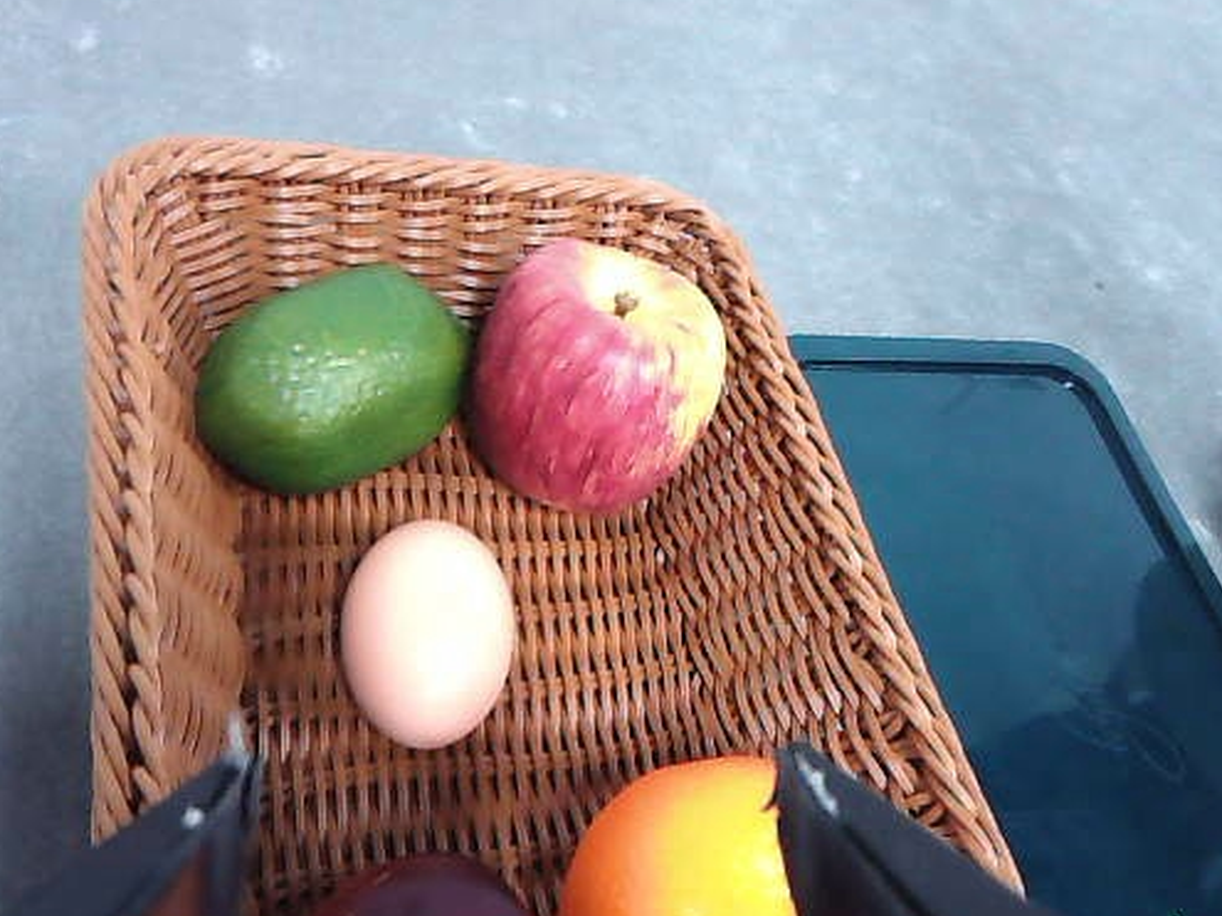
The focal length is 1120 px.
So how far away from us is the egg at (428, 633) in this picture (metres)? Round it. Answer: About 0.27 m from the camera.
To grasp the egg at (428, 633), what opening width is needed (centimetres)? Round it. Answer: Just about 4 cm.
